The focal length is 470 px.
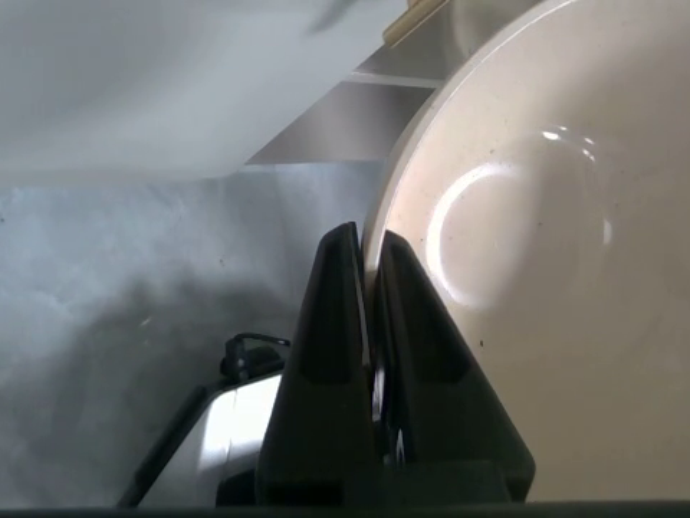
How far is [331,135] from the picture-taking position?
0.746m

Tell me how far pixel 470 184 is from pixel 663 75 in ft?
0.208

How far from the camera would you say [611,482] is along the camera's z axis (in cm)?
14.9

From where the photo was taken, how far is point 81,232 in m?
0.659

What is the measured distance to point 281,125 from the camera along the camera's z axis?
489mm

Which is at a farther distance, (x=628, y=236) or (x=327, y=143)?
(x=327, y=143)

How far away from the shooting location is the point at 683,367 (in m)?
0.160

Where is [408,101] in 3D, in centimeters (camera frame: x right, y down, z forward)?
(11.0, -27.5, 82.3)

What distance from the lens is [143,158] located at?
0.517 metres

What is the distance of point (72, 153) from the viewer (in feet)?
1.475

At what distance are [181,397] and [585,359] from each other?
684mm

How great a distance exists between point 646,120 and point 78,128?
0.402 m

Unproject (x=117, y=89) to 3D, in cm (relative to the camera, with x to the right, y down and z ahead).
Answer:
(-16.1, -11.9, 32.5)

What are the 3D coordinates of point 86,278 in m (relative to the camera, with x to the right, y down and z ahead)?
(-0.373, 0.028, 0.662)

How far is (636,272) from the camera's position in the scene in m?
0.171

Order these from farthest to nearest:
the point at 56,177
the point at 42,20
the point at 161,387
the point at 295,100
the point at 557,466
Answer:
the point at 161,387 → the point at 56,177 → the point at 295,100 → the point at 42,20 → the point at 557,466

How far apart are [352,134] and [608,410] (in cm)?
66.0

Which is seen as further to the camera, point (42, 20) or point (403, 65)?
point (403, 65)

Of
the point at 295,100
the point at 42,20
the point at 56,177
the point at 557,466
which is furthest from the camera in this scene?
the point at 56,177

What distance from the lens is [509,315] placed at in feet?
0.576

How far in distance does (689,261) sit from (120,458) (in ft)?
2.480

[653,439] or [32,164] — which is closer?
[653,439]

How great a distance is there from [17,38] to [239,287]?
56.4 centimetres
